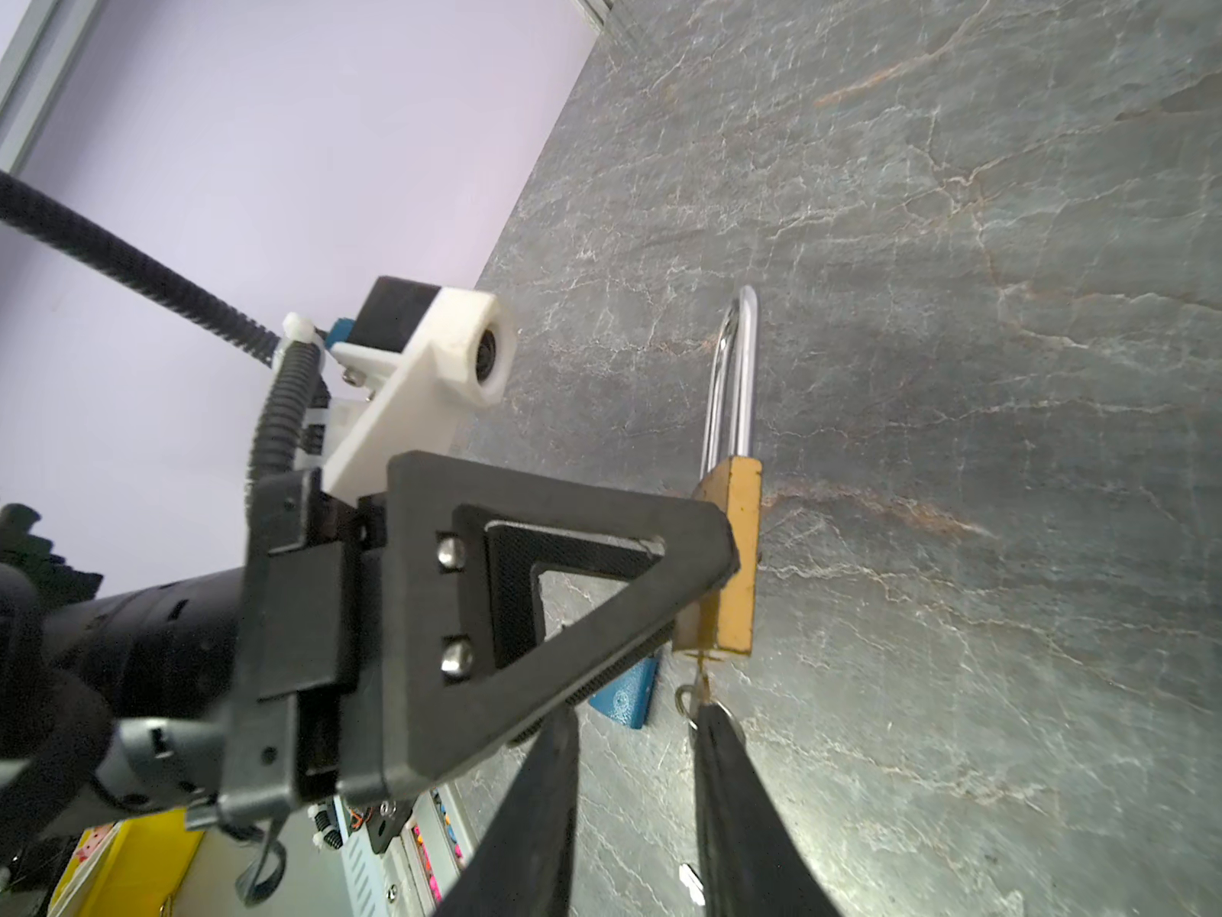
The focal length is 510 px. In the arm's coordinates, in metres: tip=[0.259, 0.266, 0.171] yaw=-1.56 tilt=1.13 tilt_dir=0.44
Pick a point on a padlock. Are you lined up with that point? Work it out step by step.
Padlock: pixel (715, 625)
Where the gripper would land if lowered vertically: (629, 735)
Gap right in the picture ~ 0.004 m
Gap up in the picture ~ 0.021 m
Picture right, in the arm's axes = (cos(yaw), sin(yaw)) = (cos(-1.56), sin(-1.56)) = (0.011, -1.000)
Picture up, in the arm's axes = (-sin(yaw), cos(yaw)) = (1.000, 0.011)
Move = gap right * picture right + gap up * picture up = 0.004 * (0.011, -1.000) + 0.021 * (1.000, 0.011) = (0.021, -0.004) m
Target = tip + move = (0.259, 0.266) + (0.021, -0.004) = (0.280, 0.262) m
Distance to move = sqrt(0.021**2 + (-0.004)**2) = 0.021 m
Lined up (within 0.02 m)? 0.021 >= 0.02, so no
